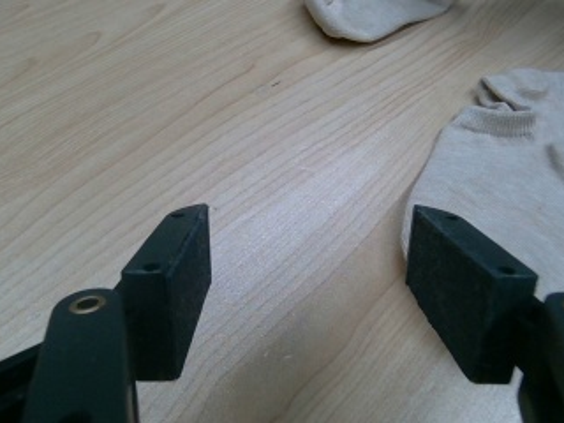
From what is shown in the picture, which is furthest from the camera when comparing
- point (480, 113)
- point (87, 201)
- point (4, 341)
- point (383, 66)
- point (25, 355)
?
point (383, 66)

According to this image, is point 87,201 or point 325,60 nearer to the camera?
point 87,201

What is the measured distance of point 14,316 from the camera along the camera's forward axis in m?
0.136

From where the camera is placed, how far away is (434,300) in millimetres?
91

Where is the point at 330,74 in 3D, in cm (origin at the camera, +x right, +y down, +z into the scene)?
(2.8, -7.8, 21.9)

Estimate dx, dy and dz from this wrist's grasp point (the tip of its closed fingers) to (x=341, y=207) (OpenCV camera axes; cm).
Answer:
(1.8, -0.8, 5.5)

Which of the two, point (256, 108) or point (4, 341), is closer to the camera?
point (4, 341)

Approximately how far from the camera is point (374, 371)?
0.130 m

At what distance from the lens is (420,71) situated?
22.3 centimetres

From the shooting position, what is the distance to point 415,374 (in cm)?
13.0

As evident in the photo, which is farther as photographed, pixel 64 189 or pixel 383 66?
pixel 383 66

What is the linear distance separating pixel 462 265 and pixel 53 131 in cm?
19.4

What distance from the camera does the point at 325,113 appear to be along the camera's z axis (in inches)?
7.91

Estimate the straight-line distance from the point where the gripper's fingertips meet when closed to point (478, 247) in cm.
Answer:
4.7

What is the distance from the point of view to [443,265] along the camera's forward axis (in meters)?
0.086

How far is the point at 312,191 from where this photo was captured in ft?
0.565

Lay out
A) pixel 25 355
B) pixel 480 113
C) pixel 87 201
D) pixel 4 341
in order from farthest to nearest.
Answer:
1. pixel 480 113
2. pixel 87 201
3. pixel 4 341
4. pixel 25 355

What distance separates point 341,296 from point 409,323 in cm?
2.6

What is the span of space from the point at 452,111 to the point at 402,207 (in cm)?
7.3

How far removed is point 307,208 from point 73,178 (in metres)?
0.108

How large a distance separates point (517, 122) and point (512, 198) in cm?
4.2

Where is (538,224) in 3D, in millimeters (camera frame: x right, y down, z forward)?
(106, 5, 159)

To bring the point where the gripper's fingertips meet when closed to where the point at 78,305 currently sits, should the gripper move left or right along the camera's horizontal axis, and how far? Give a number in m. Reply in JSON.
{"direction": "left", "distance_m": 0.043}

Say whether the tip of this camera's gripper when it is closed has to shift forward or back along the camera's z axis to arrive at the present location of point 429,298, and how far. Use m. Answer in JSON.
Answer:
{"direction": "back", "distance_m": 0.018}

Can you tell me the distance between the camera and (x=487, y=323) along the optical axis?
7.1 cm

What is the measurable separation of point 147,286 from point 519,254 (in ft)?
0.475

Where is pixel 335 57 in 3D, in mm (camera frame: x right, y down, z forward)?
(32, -92, 228)
